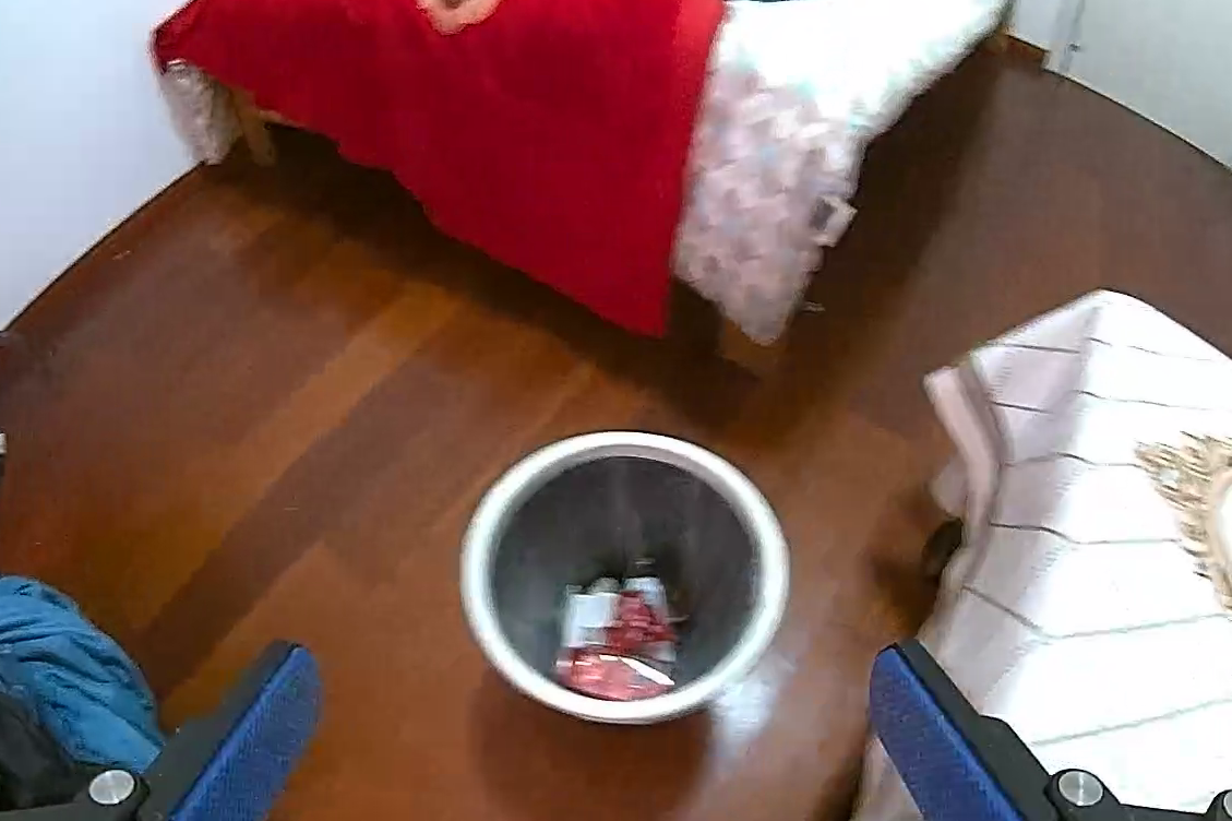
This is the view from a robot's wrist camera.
Does the round white plastic trash bin at column 595, row 503 measure more than 0.1 m in width? (Y/N)
Answer:
Y
In comparison with the round white plastic trash bin at column 595, row 503, is the blue garment at column 109, row 701 positioned left or right in the photo?
Answer:
left
In the image, is the round white plastic trash bin at column 595, row 503 down or up with respect to the blue garment at column 109, row 701?
Answer:
up
